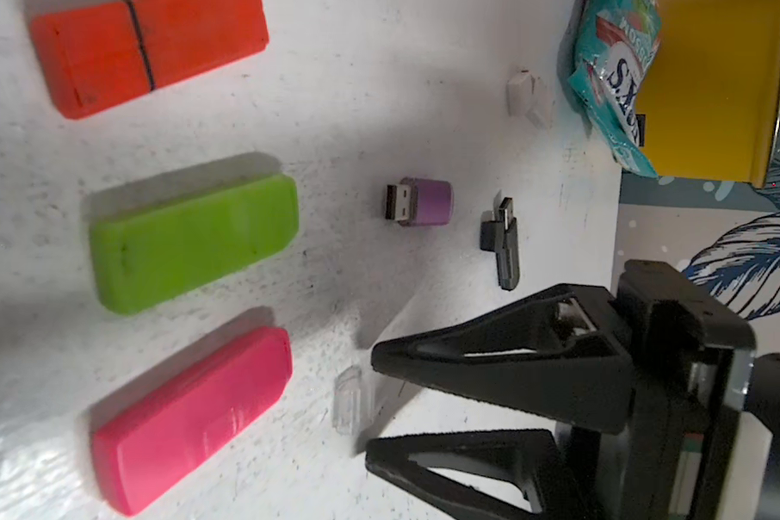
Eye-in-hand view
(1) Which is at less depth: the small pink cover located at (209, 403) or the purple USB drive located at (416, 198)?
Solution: The small pink cover is closer to the camera.
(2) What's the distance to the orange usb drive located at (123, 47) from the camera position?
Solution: Depth: 10.7 cm.
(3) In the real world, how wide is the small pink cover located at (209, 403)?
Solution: Somewhere near 2.0 cm.
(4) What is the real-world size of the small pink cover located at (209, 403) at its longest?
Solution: It's 5.6 cm long.
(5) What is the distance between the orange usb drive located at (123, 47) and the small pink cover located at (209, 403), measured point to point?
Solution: Close to 7.5 cm.
